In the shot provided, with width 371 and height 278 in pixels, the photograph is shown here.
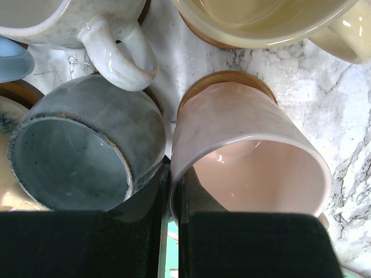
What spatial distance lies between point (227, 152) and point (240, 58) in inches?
3.24

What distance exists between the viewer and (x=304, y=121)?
0.200 meters

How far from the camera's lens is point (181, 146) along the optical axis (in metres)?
0.128

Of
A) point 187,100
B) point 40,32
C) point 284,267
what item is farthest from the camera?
point 187,100

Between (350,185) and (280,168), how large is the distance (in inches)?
4.49

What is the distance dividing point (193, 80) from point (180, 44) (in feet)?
0.101

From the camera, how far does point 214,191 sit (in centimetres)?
18.4

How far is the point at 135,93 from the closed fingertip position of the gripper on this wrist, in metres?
0.061

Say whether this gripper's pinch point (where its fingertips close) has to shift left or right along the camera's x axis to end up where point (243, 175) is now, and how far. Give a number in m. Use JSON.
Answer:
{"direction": "right", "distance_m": 0.055}

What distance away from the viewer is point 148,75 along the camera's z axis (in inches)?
5.03

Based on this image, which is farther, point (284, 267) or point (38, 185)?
point (38, 185)

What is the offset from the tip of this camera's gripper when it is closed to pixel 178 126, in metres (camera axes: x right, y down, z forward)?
(0.001, -0.029, 0.009)

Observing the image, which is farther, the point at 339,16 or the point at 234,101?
the point at 234,101

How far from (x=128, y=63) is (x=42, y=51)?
13.6cm

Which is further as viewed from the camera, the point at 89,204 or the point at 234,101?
the point at 89,204

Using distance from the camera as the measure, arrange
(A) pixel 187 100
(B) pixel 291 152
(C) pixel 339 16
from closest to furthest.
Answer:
1. (C) pixel 339 16
2. (B) pixel 291 152
3. (A) pixel 187 100

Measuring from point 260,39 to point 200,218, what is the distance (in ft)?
0.246

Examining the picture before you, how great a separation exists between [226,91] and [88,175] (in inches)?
5.28

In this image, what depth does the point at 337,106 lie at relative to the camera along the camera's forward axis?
190 millimetres

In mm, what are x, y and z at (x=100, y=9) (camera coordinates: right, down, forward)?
(-41, -63, 107)

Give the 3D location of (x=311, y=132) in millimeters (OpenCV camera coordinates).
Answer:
(112, -8, 204)

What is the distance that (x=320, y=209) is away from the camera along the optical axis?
0.128m

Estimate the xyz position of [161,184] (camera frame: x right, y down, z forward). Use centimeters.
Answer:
(-1.2, 2.0, 10.6)

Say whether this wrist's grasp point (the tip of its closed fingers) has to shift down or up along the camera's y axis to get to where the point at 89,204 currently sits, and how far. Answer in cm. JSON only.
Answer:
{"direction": "down", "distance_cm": 2.7}

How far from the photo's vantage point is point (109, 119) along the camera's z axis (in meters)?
0.129

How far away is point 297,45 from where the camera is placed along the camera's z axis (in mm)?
173

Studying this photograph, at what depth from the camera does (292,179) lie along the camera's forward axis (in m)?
0.150
